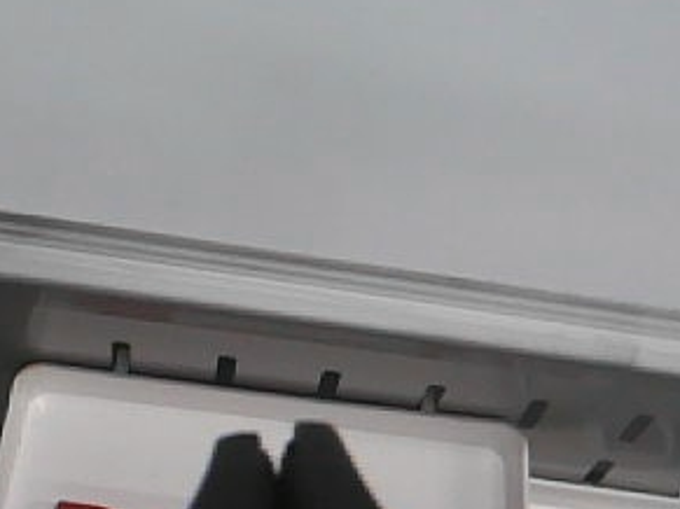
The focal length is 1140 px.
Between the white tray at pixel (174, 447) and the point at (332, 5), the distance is 21.2 centimetres.
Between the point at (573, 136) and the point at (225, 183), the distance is 9.1 centimetres.
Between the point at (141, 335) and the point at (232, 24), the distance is 16.3 centimetres.
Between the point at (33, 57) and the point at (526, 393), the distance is 22.9 centimetres.
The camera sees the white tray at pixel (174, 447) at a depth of 43.0 centimetres.
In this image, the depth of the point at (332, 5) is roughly 27.7 centimetres.
